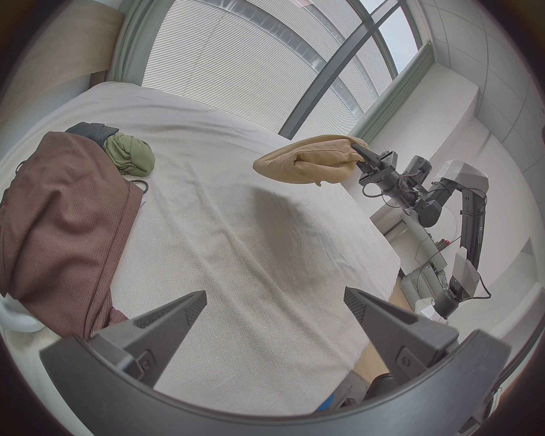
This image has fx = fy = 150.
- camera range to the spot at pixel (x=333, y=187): 38.0 in
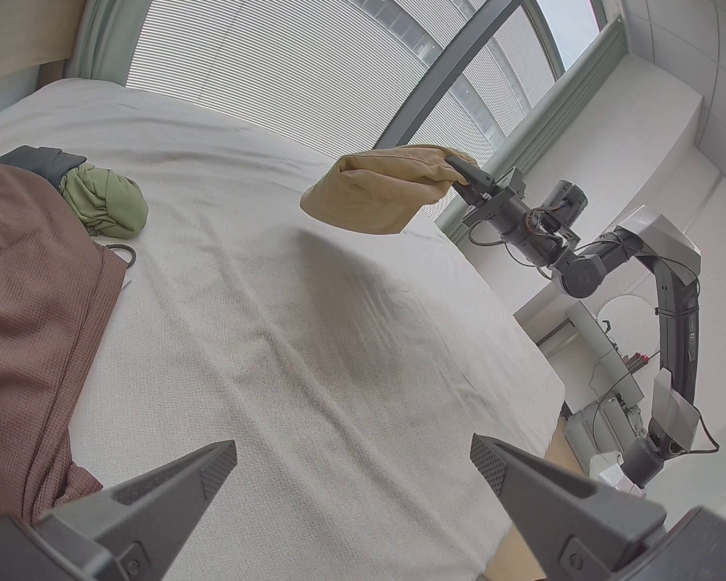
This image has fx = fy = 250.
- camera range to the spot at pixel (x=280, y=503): 5.7 in
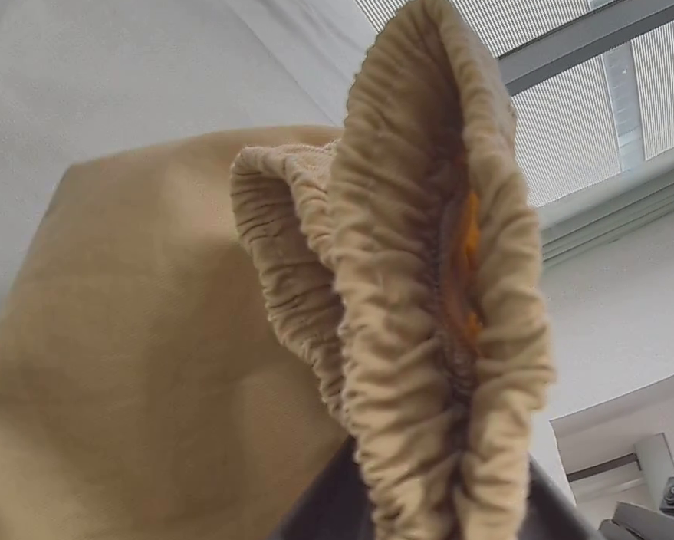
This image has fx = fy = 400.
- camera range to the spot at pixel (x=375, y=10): 42.4 in
